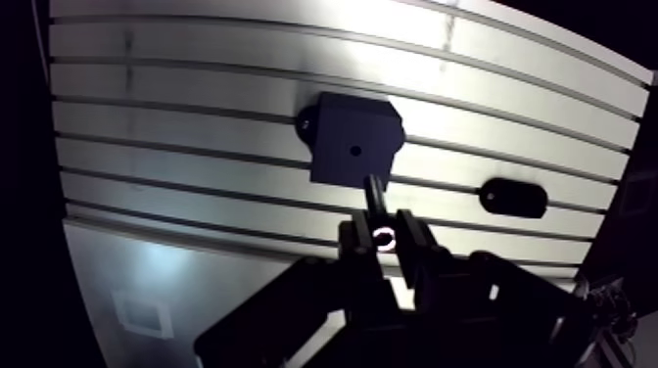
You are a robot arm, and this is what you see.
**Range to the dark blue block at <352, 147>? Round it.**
approximately 14 in

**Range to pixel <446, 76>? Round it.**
approximately 15 in

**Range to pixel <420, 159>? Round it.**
approximately 16 in

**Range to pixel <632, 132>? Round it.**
approximately 15 in

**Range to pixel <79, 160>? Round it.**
approximately 17 in

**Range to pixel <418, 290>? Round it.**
approximately 6 in

